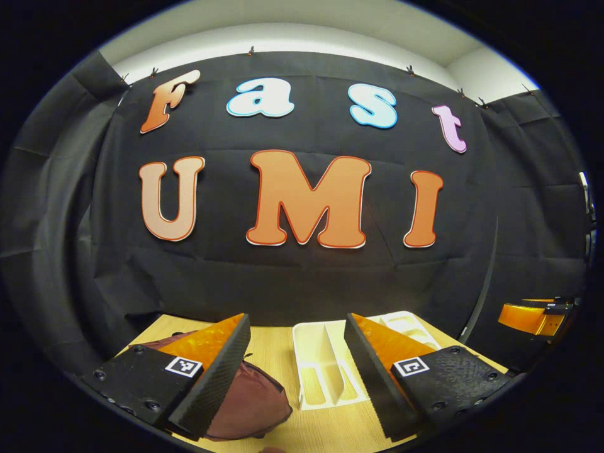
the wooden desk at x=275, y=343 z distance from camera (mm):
613
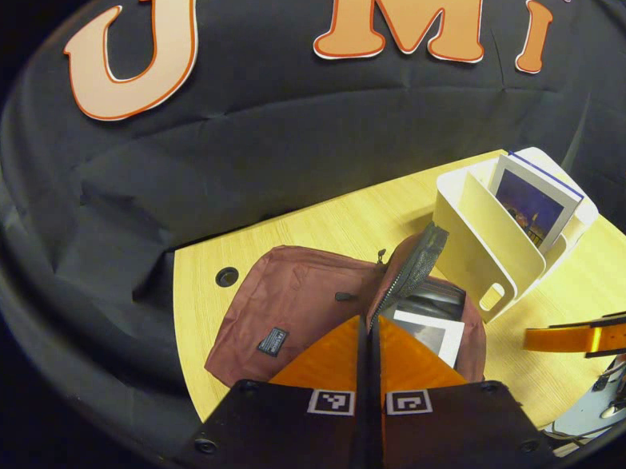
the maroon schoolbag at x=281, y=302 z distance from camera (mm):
392
